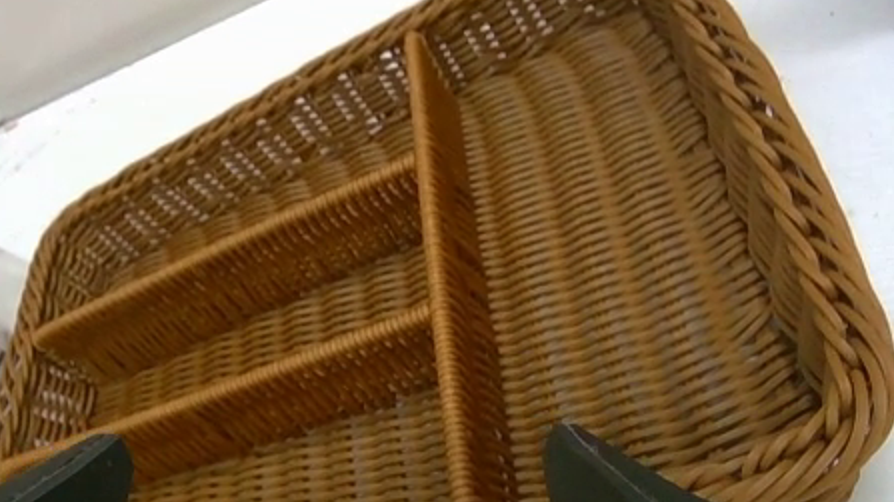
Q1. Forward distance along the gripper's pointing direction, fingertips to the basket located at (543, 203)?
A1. 7.8 in

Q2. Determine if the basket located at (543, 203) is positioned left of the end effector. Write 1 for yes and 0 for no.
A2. 0

